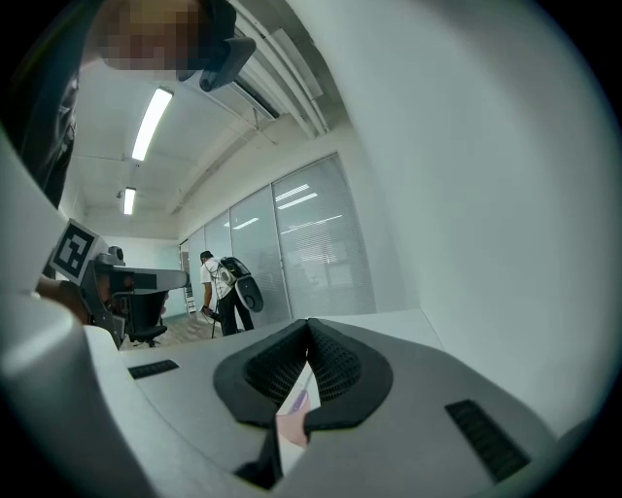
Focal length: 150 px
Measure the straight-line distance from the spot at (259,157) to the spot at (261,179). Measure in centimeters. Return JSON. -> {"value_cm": 48.4}
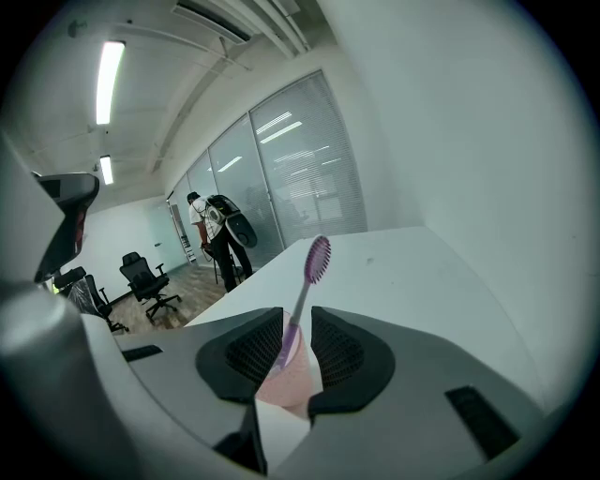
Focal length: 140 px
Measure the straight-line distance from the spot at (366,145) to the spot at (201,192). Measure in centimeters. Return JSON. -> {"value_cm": 293.2}
